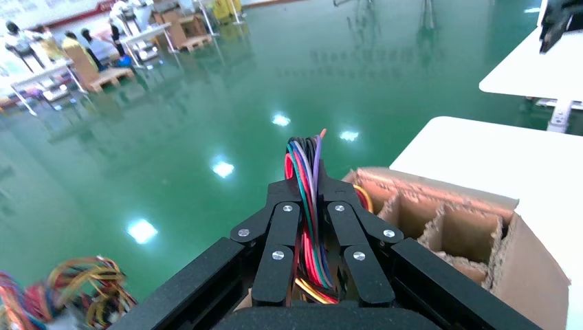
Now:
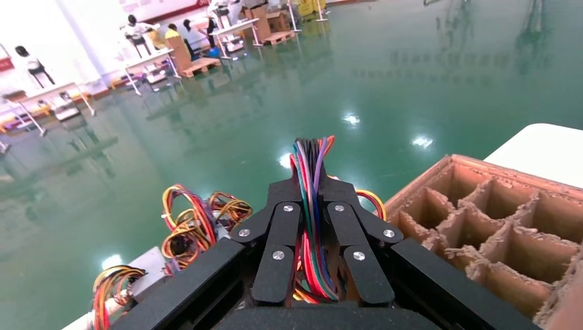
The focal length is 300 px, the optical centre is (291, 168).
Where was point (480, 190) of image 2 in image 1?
[387, 209]
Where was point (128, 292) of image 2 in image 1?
out of view
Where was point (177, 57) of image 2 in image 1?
[78, 69]
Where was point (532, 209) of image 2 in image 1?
[439, 226]
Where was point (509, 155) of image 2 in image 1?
[419, 153]
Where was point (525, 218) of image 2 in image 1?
[434, 239]
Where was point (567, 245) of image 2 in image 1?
[474, 266]
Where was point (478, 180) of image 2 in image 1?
[386, 196]
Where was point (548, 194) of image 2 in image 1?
[452, 206]
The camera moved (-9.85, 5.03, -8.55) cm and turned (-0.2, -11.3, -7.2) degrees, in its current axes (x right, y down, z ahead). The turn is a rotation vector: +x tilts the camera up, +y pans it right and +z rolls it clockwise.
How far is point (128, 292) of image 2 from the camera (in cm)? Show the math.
In image 1: out of view, so can't triangulate
Estimated depth ≈ 47.3 cm
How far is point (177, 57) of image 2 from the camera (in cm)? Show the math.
In image 1: (78, 69)
Lens distortion: small
With the camera's turn undone = (78, 69) rotated by (0.2, 11.3, 7.2) degrees = (169, 58)
Shift in x = 169 - 177 = -8 px, too small to triangulate
Estimated depth ≈ 597.9 cm
